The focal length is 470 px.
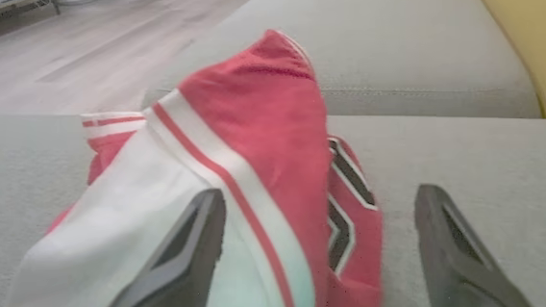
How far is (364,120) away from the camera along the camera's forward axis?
42.0cm

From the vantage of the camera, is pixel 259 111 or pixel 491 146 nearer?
pixel 259 111

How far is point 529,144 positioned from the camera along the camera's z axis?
0.343 meters

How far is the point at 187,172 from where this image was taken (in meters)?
0.174

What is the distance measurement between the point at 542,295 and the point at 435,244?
163mm

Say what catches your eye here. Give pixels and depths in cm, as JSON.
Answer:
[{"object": "garment", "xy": [256, 165], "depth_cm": 17.4}]

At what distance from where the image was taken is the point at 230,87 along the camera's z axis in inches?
7.46

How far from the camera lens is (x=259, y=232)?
0.165 m

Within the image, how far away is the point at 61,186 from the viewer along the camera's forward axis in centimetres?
36.0

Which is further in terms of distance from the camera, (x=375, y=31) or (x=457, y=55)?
(x=375, y=31)

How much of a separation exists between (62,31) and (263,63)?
2773mm

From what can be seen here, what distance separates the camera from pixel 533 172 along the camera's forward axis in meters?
0.303

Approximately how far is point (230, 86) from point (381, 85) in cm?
44.2

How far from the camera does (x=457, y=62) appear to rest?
613mm

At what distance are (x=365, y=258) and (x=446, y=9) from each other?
2.472 feet

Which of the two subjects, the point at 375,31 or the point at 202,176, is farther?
the point at 375,31

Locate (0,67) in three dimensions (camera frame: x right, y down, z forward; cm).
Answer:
(-115.8, -36.5, 211.9)

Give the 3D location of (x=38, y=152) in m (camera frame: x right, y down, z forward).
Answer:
(-0.200, -0.001, 0.423)
